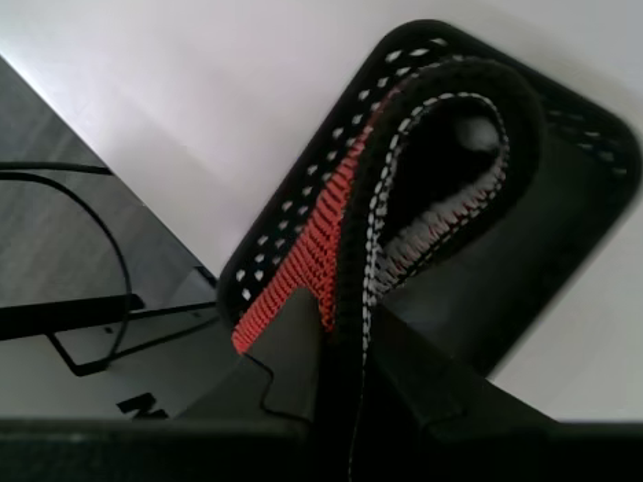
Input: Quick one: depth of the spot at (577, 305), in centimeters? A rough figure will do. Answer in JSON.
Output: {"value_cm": 29}
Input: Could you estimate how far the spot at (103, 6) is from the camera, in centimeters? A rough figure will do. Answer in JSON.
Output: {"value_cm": 40}
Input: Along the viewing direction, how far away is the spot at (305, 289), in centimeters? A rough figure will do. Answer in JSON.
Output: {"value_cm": 10}
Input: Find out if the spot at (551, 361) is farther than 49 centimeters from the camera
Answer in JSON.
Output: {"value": false}
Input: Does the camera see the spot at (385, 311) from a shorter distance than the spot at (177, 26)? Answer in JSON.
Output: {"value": true}
